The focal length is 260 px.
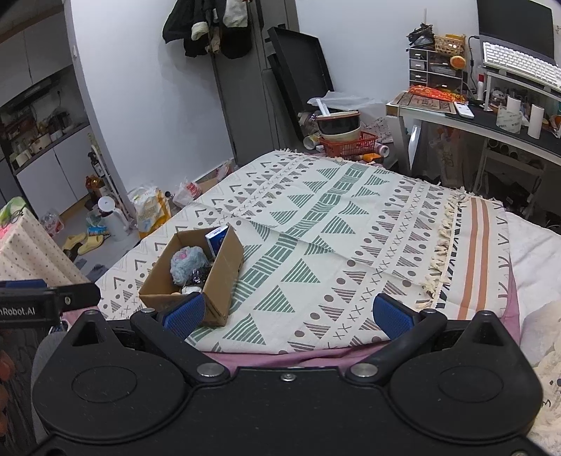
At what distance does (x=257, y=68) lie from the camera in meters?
1.380

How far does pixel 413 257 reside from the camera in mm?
509

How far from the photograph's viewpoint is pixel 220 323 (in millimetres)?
439

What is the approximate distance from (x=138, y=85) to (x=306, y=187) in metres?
1.280

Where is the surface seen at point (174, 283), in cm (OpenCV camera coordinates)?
(-25.0, 11.4, 53.3)

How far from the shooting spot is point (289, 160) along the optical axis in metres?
0.930

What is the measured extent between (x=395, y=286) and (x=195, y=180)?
1641 millimetres

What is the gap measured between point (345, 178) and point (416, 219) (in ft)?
0.899

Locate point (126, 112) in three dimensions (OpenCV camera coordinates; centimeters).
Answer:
(-95.8, -70.1, 121.7)

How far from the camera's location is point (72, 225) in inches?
70.99

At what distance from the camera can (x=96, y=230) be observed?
4.894 ft

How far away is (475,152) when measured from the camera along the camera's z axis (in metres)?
0.804

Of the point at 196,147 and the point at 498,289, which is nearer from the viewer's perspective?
the point at 498,289

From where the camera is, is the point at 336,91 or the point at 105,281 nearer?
the point at 105,281

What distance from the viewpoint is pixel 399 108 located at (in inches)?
25.64

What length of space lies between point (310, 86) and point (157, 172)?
110.2 centimetres

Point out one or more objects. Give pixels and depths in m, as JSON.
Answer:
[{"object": "brown cardboard box", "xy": [224, 266], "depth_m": 0.478}, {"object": "fluffy blue-and-pink plush", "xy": [187, 263], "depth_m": 0.516}, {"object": "upright blue carton", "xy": [215, 239], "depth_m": 0.518}]

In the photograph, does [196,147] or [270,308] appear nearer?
[270,308]
